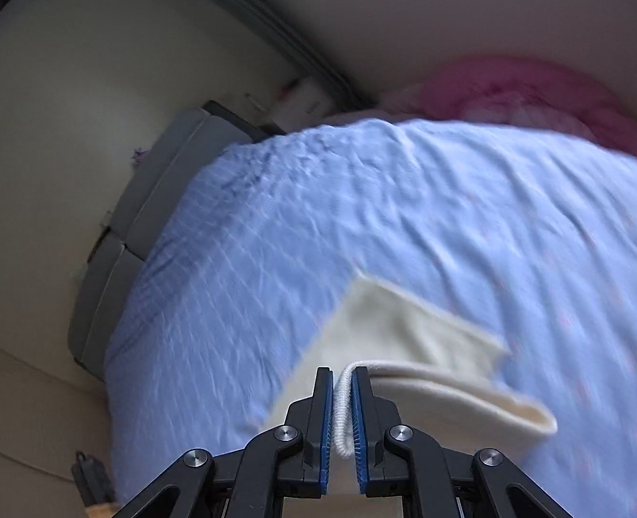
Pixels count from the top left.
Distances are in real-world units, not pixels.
Work out how far pixel x=259, y=312 is from pixel x=468, y=70. -> 120.0 centimetres
Checking: how far is the pants at x=408, y=340 from my camera right now? -> 31.0 centimetres
How far away from the viewer does pixel x=259, y=312 sit? -> 54.5 centimetres
How far into the scene is the sheet at x=480, y=215, counting from the camera? -> 33.4 centimetres
Pixel x=583, y=320 — depth? -> 19.3 centimetres
Depth to pixel x=450, y=102, please. -> 99.9 centimetres
i need the depth for pixel x=407, y=287 -> 35.3 centimetres
